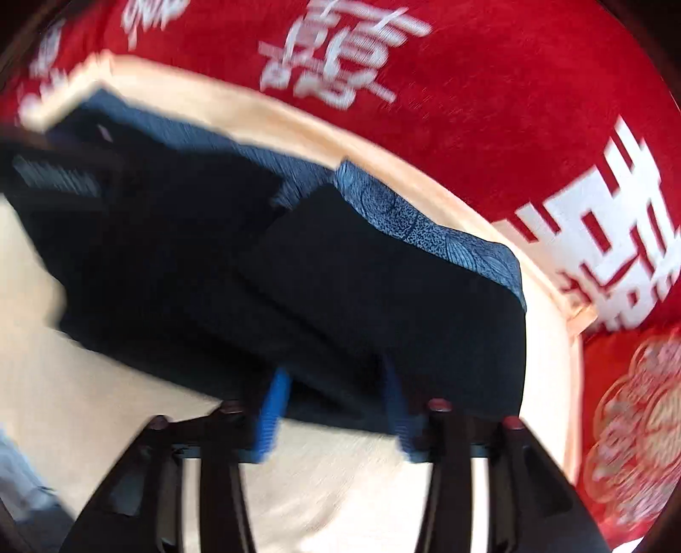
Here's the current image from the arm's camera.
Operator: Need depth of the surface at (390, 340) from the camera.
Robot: Its depth is about 158 millimeters.
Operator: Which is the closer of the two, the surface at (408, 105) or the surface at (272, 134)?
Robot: The closer one is the surface at (408, 105).
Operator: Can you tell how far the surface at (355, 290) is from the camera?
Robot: It's 162 millimeters away.
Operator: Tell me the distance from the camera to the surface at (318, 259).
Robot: Around 160 millimeters.
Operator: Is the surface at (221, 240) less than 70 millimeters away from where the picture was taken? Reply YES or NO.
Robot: NO
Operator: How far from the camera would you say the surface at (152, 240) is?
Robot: Looks like 136 millimeters.
